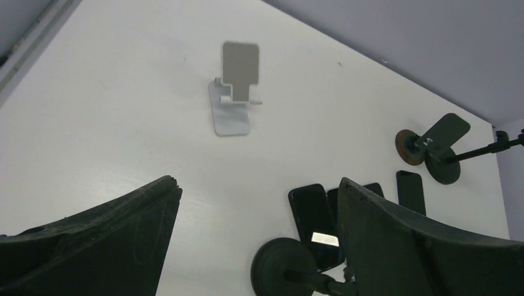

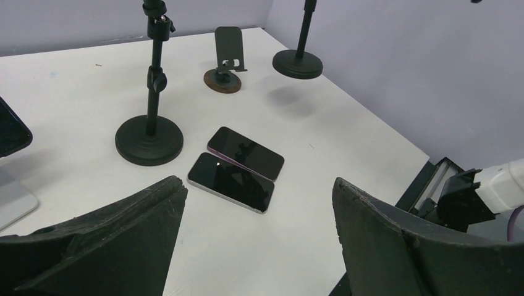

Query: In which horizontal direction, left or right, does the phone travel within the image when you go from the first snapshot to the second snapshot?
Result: left
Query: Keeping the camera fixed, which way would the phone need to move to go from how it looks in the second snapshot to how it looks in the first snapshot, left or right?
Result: right
